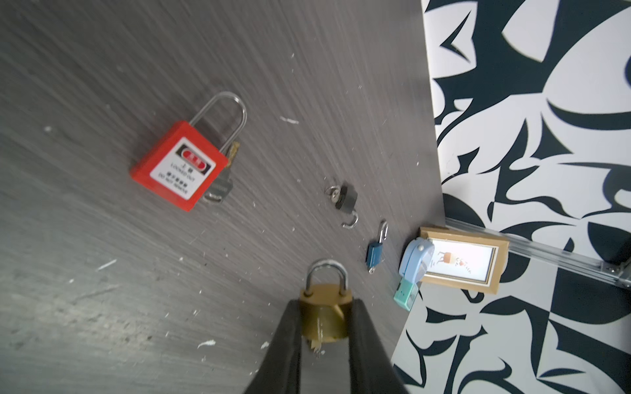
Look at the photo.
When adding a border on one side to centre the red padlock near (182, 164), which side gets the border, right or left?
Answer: left
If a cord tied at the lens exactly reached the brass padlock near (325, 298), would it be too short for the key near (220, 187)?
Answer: yes
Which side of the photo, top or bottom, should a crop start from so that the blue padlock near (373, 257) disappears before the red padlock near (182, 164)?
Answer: bottom
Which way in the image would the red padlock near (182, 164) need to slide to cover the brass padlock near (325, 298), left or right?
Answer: right
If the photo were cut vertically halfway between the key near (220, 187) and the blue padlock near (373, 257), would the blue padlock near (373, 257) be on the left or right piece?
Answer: right
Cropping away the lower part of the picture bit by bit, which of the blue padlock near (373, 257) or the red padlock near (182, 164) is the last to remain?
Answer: the red padlock
